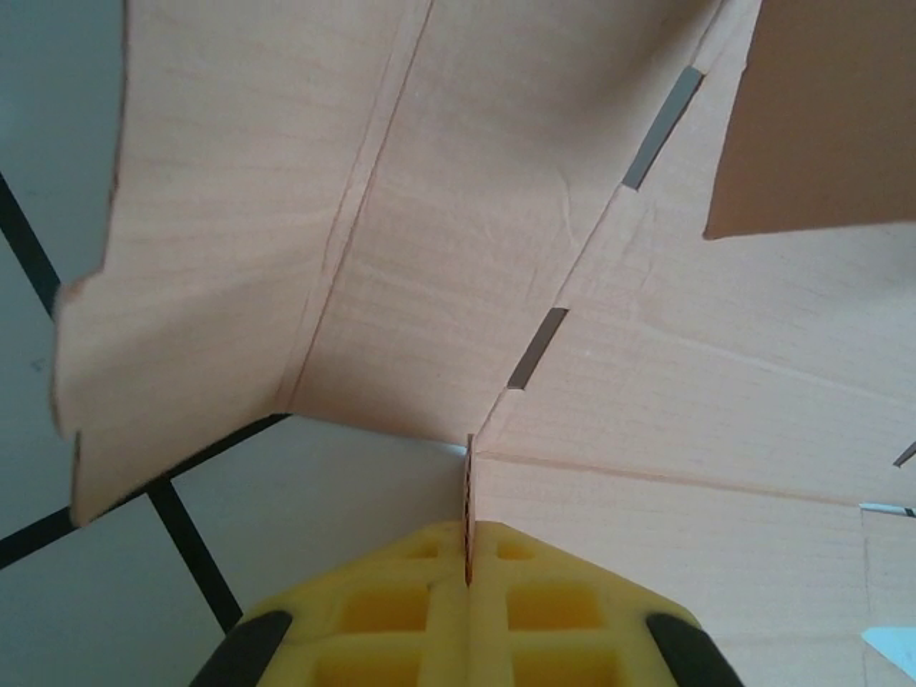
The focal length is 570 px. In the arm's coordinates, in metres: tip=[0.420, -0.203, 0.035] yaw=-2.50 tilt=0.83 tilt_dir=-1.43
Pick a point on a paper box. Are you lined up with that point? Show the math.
Paper box: at (430, 288)
Where the gripper would land, going straight down: (407, 541)
Error right in the image ≈ -0.001 m
Error up in the image ≈ 0.051 m
Image right, in the arm's axes = (cos(yaw), sin(yaw)) = (cos(-2.50), sin(-2.50)) = (-0.801, -0.598)
Image up, in the arm's axes = (-sin(yaw), cos(yaw)) = (0.598, -0.801)
Move = error right × image right + error up × image up = -0.001 × (-0.801, -0.598) + 0.051 × (0.598, -0.801) = (0.031, -0.040) m
Target = tip + move = (0.420, -0.203) + (0.031, -0.040) = (0.451, -0.243) m
Distance to move = √(0.031² + (-0.040)²) = 0.051 m
Lined up (within 0.02 m)? 0.051 ≥ 0.02, so no
